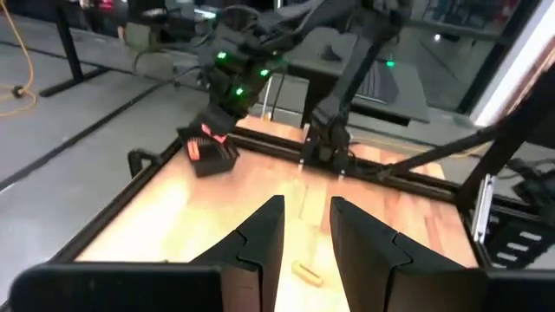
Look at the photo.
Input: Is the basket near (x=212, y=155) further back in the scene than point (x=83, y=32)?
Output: no
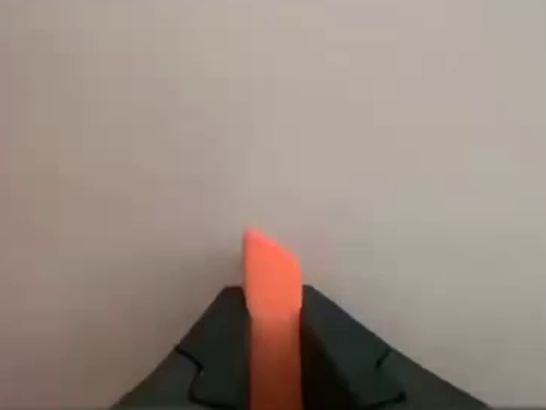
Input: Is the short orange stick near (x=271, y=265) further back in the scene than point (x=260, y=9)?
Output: no
